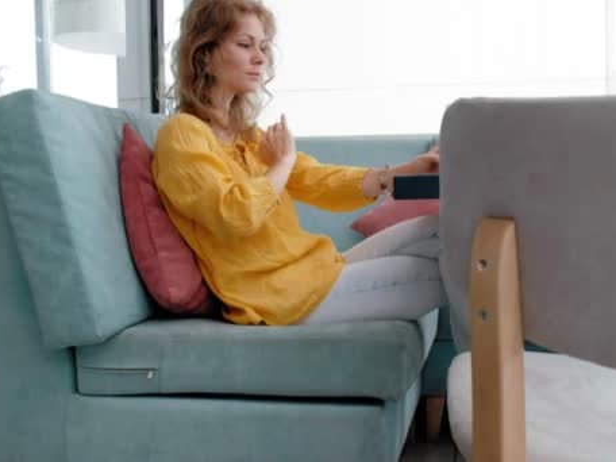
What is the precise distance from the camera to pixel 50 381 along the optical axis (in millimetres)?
1570

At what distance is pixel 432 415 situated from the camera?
2222mm

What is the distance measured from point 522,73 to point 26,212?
2.60 meters

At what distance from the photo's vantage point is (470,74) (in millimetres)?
3529

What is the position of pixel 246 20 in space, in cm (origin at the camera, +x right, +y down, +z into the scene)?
(-15, -52, 188)

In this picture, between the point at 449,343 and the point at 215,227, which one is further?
the point at 449,343

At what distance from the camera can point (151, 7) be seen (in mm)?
3520

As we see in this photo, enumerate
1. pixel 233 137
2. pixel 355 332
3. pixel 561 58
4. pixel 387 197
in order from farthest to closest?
pixel 561 58, pixel 387 197, pixel 233 137, pixel 355 332

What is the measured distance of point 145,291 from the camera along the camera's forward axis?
173cm

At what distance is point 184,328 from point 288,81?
7.64ft

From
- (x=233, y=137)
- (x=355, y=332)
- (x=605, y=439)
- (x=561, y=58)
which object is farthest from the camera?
(x=561, y=58)

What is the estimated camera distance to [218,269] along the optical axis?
1670 millimetres

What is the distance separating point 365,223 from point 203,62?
0.96m

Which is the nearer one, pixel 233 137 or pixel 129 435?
pixel 129 435

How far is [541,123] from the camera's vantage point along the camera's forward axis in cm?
67

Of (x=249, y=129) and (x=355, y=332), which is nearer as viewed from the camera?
(x=355, y=332)

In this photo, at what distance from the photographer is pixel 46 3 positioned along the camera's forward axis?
331 cm

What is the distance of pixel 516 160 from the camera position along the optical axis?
2.30 feet

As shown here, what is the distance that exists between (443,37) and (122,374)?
2550 millimetres

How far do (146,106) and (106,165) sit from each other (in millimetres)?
2036

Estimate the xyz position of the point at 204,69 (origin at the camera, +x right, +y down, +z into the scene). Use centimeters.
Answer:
(-26, -40, 189)

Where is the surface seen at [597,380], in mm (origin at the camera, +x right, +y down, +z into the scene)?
(404, 208, 1039)

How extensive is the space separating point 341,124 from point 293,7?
0.62m
